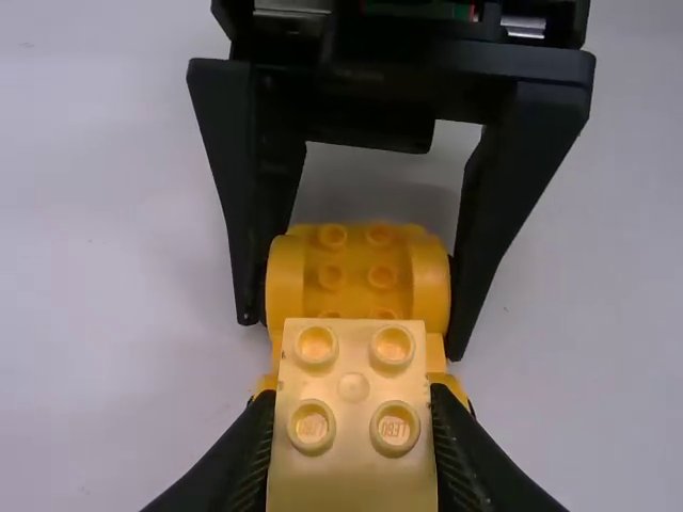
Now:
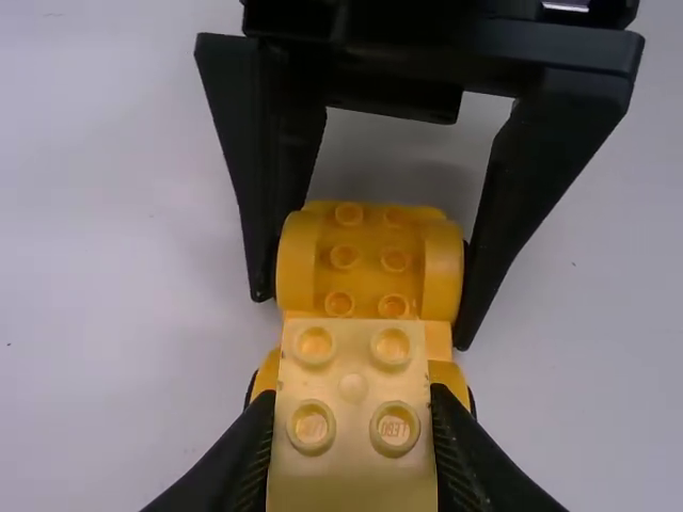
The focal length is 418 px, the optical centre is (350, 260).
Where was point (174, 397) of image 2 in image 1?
[70, 425]
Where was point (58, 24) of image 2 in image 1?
[22, 50]
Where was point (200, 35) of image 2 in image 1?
moved
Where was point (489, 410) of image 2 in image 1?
hidden
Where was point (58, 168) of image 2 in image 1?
out of view
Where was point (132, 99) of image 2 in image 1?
[83, 124]
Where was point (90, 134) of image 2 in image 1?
[33, 155]
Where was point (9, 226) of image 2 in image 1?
out of view
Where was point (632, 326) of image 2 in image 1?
[550, 370]
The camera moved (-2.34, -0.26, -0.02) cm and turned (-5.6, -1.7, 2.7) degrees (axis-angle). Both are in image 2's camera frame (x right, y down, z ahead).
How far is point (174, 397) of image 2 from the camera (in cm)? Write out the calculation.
Same point in image 1: (70, 425)
Lens distortion: small
Without the rotation = (70, 425) rotated by (5.6, 1.7, -2.7) degrees = (103, 389)
Shift in x = 103 - 174 = -71 px
Pixels from centre = 103 - 350 = -247 px
Depth = (focal length * move right - pixels from centre * move ahead) / shift = (418 * (-2.34) - (-247) * (-0.02)) / (-71) = (-978.12 - 4.94) / (-71) = -983.06 / (-71) = 13.8 cm
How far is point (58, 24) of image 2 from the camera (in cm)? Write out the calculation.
Same point in image 1: (22, 50)
Lens distortion: small
Without the rotation = (22, 50) rotated by (5.6, 1.7, -2.7) degrees = (14, 18)
Shift in x = 14 - 58 = -44 px
Pixels from centre = 14 - 350 = -336 px
Depth = (focal length * move right - pixels from centre * move ahead) / shift = (418 * (-2.34) - (-336) * (-0.02)) / (-44) = (-978.12 - 6.72) / (-44) = -984.84 / (-44) = 22.4 cm
